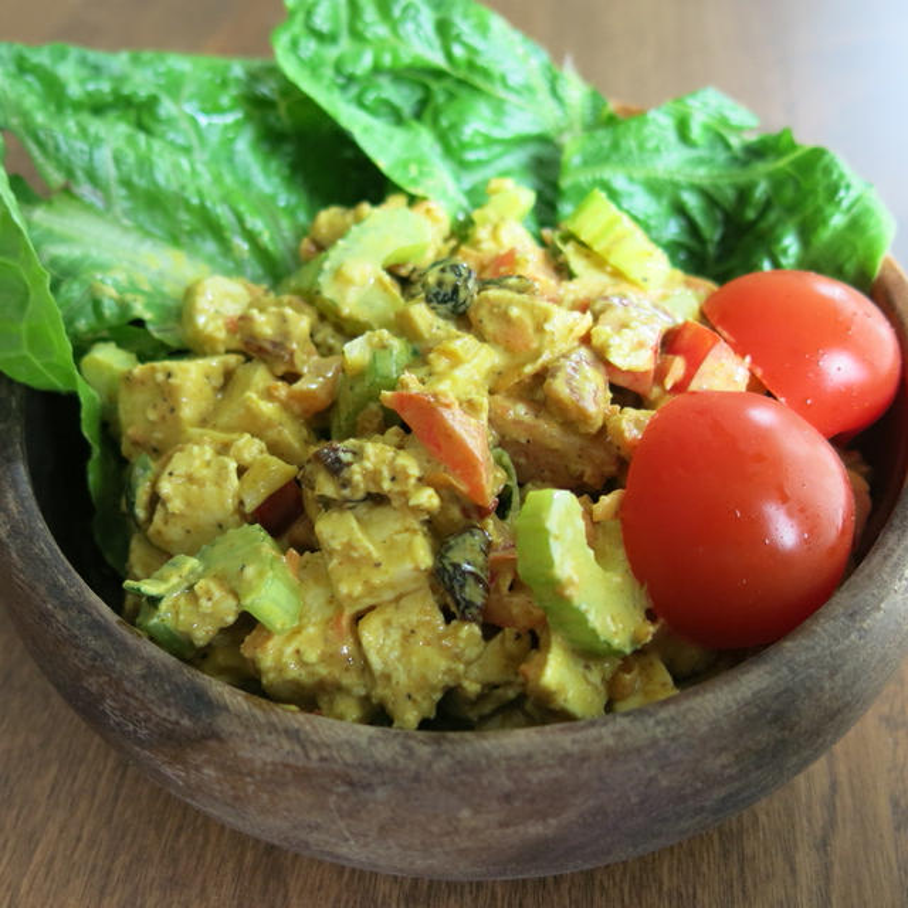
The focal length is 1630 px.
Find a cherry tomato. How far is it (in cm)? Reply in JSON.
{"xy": [735, 517], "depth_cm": 20.9}
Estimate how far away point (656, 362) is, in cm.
23.5
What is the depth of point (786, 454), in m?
0.212
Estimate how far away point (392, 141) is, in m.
0.285
